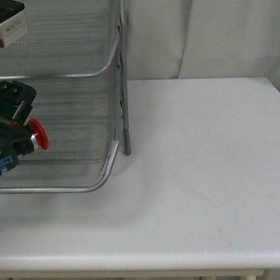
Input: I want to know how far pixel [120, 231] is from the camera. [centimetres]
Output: 44.0
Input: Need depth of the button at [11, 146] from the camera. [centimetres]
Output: 35.5
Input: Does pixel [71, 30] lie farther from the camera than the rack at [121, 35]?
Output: Yes
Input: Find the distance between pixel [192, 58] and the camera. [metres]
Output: 0.748
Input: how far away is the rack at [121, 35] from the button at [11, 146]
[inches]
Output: 8.4
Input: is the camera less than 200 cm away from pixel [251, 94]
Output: Yes
